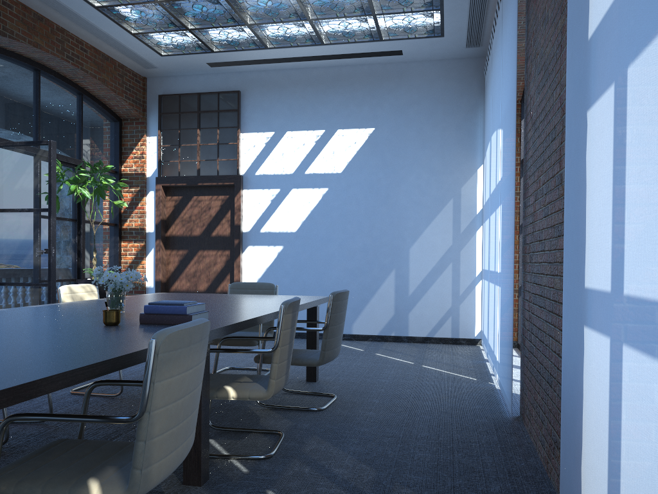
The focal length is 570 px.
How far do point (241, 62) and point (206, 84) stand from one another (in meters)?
0.75

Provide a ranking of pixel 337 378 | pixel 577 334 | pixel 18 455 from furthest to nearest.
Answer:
pixel 337 378 > pixel 18 455 > pixel 577 334

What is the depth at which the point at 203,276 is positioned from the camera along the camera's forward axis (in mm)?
8842

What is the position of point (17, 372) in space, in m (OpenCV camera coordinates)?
(-0.93, 0.31, 1.70)

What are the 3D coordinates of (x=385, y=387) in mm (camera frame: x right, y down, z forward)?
(522, 1080, 5227)

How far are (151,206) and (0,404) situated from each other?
7.84 m

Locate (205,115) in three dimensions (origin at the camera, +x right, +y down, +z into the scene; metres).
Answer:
(-1.88, -2.35, 8.69)

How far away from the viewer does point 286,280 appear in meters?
8.51

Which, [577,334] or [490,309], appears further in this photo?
[490,309]

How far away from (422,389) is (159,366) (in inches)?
145

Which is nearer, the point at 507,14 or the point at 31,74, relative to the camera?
the point at 507,14

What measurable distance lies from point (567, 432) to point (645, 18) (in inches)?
60.0

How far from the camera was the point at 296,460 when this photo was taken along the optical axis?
329 centimetres

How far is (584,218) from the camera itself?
202cm

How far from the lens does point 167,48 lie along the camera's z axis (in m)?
7.72

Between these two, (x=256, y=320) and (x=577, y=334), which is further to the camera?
(x=256, y=320)

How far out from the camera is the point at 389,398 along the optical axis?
481 centimetres

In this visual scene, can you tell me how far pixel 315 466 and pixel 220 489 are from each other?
0.58m

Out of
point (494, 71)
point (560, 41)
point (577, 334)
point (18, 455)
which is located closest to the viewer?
point (577, 334)

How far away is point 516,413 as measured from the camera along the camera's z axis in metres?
4.38

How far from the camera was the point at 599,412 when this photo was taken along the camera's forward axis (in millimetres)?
1782

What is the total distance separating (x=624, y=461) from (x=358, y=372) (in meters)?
4.45

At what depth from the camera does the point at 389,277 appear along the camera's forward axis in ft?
26.9
